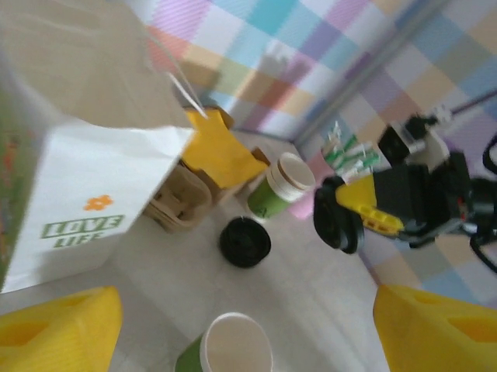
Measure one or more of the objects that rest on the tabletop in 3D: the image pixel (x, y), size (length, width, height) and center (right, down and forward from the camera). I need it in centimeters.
black plastic lid: [244, 242]; [8.6, 8.4, 4.8]; [-1.3, 10.8, 55.5] cm

